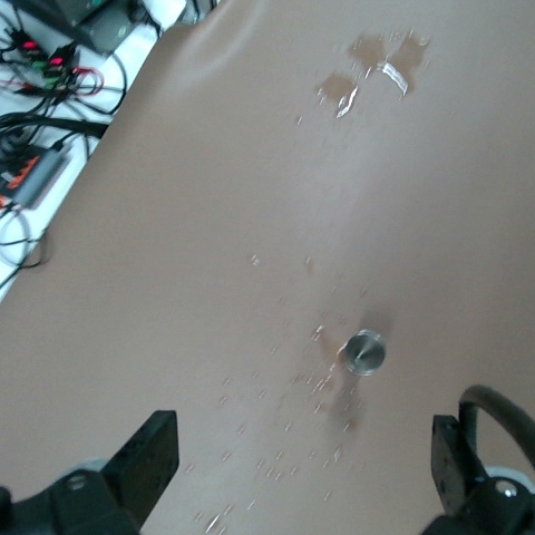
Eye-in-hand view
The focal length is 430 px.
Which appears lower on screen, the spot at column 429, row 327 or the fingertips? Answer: the fingertips
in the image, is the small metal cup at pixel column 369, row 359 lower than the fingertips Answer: no
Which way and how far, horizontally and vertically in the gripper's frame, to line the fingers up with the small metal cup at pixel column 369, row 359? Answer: right: 5.4 cm, down: 7.1 cm
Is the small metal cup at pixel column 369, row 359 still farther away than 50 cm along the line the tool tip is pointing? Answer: no
